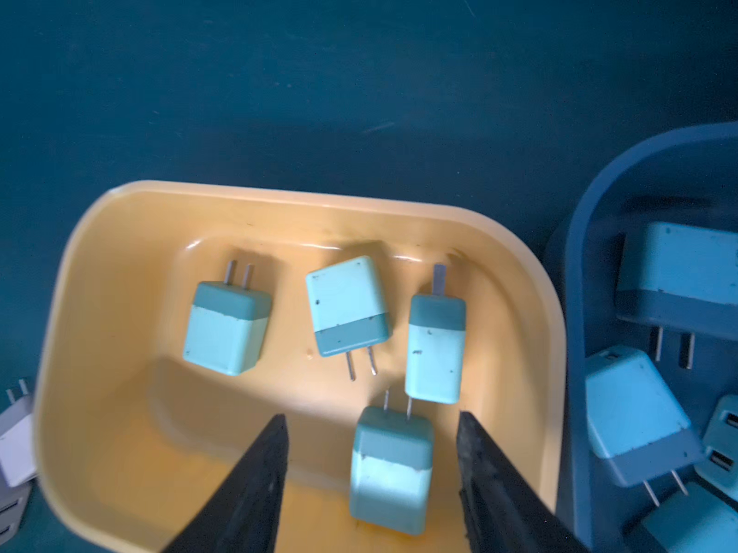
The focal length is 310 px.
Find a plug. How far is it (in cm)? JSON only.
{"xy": [229, 309], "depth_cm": 18.3}
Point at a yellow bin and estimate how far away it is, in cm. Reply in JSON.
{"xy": [146, 425], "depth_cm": 20.2}
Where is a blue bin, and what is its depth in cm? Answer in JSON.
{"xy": [724, 175], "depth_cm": 14.2}
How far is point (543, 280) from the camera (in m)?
0.120
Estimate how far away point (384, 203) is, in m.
0.134
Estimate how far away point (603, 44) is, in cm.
18.6
